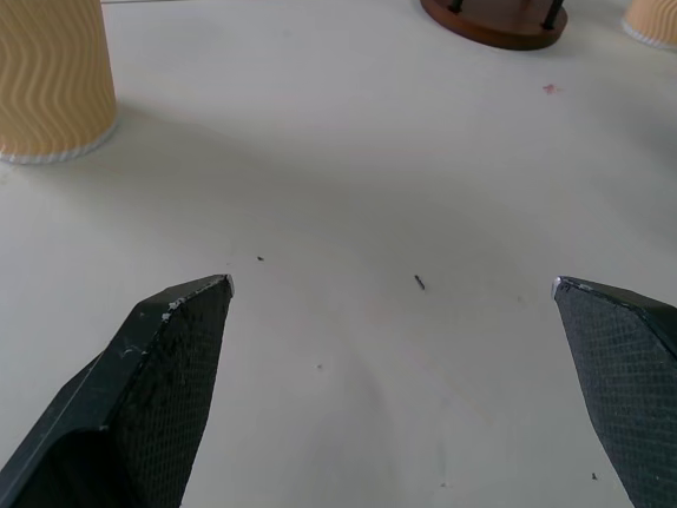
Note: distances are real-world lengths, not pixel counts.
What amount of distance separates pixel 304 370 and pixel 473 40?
0.782 ft

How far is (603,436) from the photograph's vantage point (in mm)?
82

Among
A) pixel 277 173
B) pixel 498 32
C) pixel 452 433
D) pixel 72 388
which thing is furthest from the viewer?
pixel 498 32

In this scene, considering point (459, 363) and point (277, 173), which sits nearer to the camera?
point (459, 363)

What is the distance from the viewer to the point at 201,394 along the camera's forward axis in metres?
0.082

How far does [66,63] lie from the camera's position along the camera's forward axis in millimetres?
162

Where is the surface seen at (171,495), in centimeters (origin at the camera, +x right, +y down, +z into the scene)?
(-2.5, 3.6, 7.0)

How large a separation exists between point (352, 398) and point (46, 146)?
0.150 metres

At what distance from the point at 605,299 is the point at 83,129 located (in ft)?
0.626

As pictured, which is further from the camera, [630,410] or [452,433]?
[452,433]

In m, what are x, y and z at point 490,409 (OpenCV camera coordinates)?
(0.047, 0.048, 0.143)

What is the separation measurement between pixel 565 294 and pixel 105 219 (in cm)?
15.5

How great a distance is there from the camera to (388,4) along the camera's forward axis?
0.300 meters

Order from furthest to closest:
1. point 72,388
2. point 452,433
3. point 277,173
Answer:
point 277,173
point 452,433
point 72,388

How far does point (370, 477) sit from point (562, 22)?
312mm

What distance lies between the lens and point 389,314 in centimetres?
15.9

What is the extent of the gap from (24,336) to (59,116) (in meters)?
0.083

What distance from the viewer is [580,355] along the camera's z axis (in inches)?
3.59

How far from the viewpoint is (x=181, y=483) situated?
0.073 metres

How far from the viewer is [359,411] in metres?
0.140

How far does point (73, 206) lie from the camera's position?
176 mm

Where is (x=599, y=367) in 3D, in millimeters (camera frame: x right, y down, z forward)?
(48, 21, 84)

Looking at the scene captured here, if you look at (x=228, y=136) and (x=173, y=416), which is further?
(x=228, y=136)
